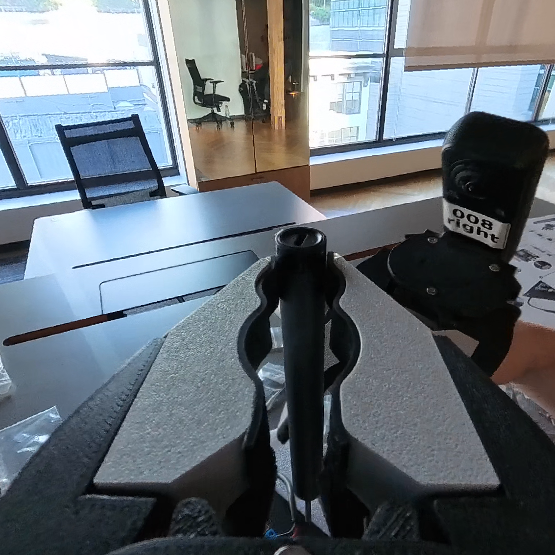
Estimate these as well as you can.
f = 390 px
The surface at (119, 210) and the surface at (290, 288) are 2.00 meters apart.
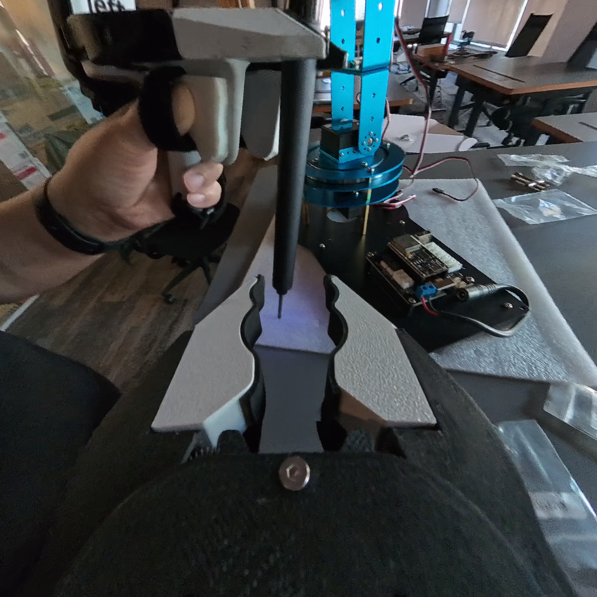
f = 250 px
The surface at (519, 144) and the surface at (186, 204) are 3.33 meters apart.
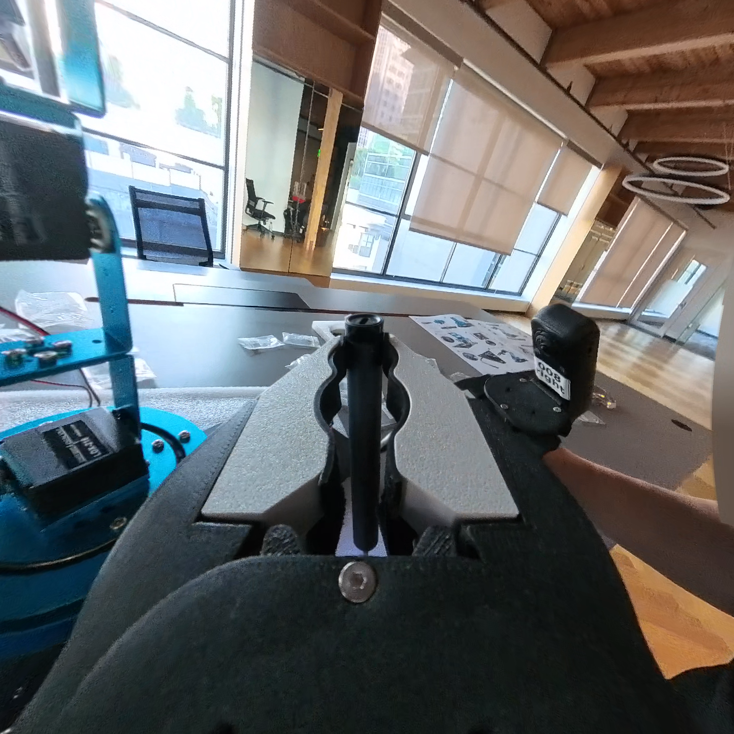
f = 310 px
The surface at (364, 88) and the surface at (381, 94) are 0.59 meters apart.
